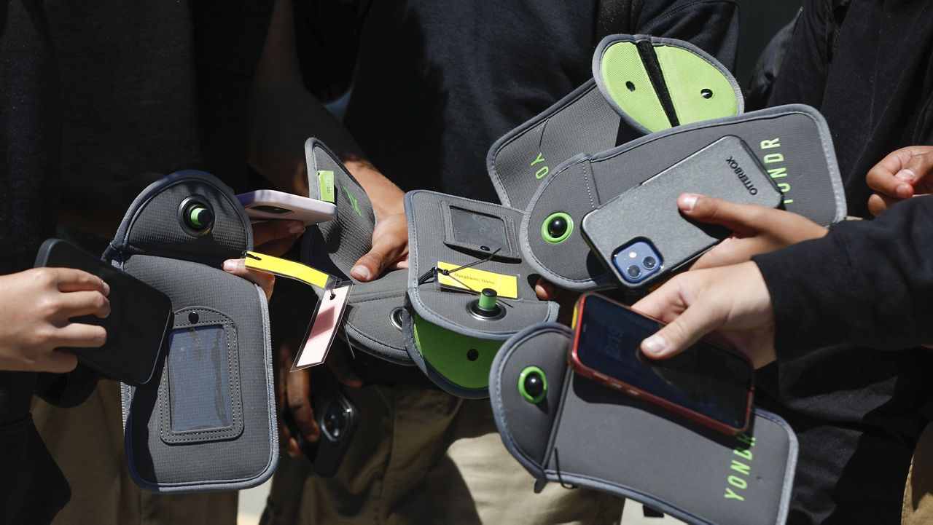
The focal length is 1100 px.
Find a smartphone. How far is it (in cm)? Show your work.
Location: (658, 219)
Opposite edges: (600, 258), (756, 162)
Size in pixels = √((756 - 600)² + (258 - 162)²) = 183 px
Actual size ≈ 12.3 cm
Distance = focal length × actual size / size in pixels = 1100 × 12.3 / 183 = 73.9 cm
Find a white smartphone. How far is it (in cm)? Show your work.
Location: (286, 207)
Opposite edges: (236, 196), (336, 212)
Size in pixels = √((336 - 236)² + (212 - 196)²) = 101 px
Actual size ≈ 7.3 cm
Distance = focal length × actual size / size in pixels = 1100 × 7.3 / 101 = 79.5 cm
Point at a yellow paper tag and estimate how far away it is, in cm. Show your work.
Location: (287, 269)
Opposite edges: (246, 258), (329, 282)
Size in pixels = √((329 - 246)² + (282 - 258)²) = 86 px
Actual size ≈ 6.1 cm
Distance = focal length × actual size / size in pixels = 1100 × 6.1 / 86 = 78.0 cm
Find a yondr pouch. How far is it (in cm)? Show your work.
Location: (653, 155)
Opposite edges: (522, 228), (829, 138)
Size in pixels = √((829 - 522)² + (228 - 138)²) = 320 px
Actual size ≈ 22.2 cm
Distance = focal length × actual size / size in pixels = 1100 × 22.2 / 320 = 76.3 cm
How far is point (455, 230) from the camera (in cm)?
83.0
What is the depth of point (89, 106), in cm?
84.0
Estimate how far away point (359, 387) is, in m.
0.979
